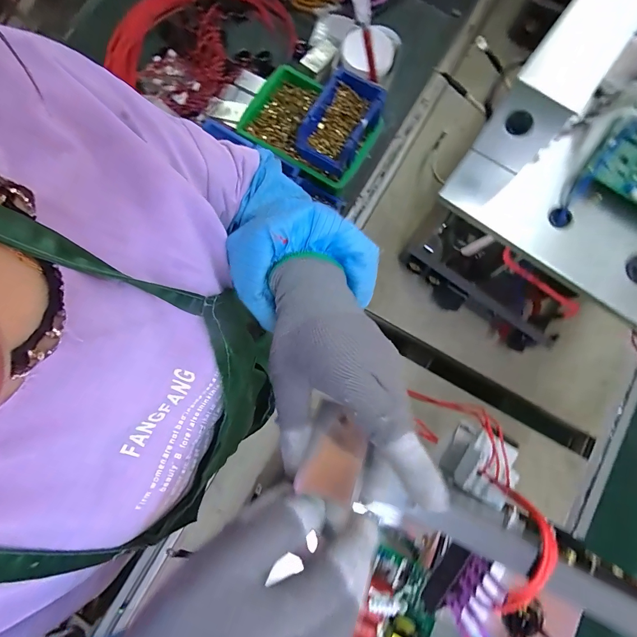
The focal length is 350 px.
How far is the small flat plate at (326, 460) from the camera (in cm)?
21.8
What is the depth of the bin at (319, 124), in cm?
65.4
